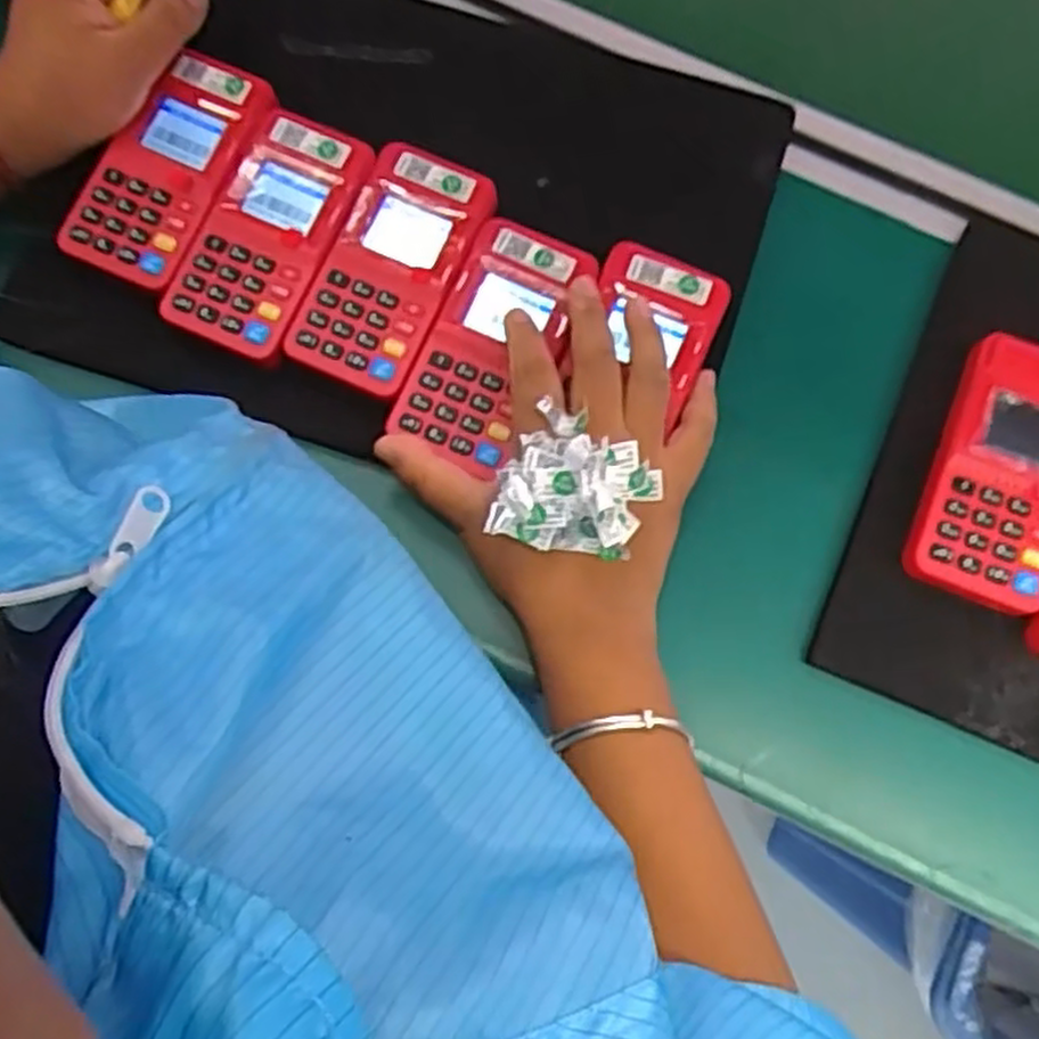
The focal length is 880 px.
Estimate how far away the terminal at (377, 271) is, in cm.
41.7
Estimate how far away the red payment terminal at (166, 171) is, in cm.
42.7
